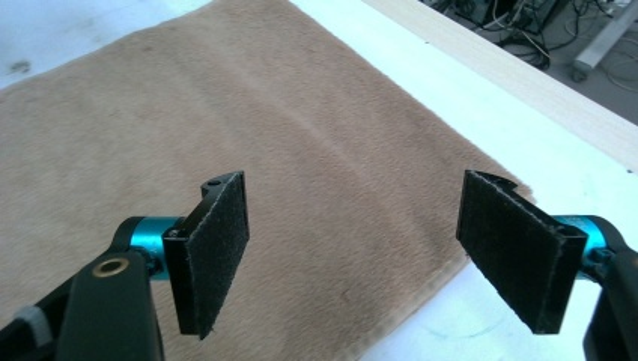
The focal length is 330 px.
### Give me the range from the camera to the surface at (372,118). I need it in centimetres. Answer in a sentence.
The estimated depth of the surface at (372,118) from the camera is 27.0 cm.

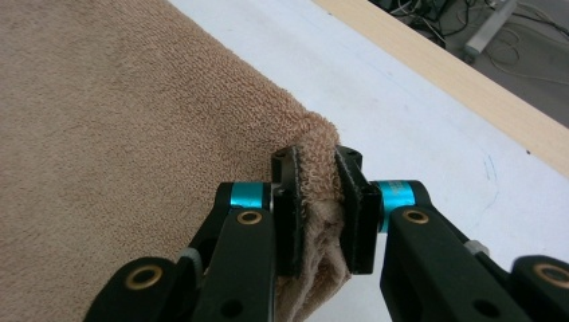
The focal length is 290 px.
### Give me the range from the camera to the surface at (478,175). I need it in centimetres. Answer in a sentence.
The estimated depth of the surface at (478,175) from the camera is 19.7 cm.

